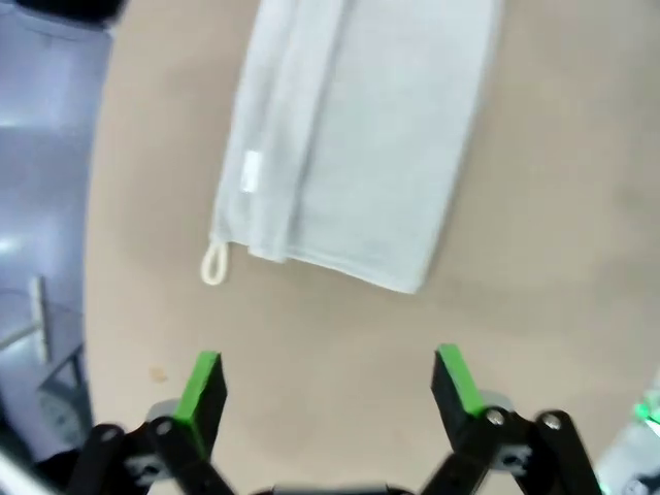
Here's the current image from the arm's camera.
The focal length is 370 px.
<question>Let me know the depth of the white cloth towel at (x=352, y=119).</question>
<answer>10.0 inches</answer>
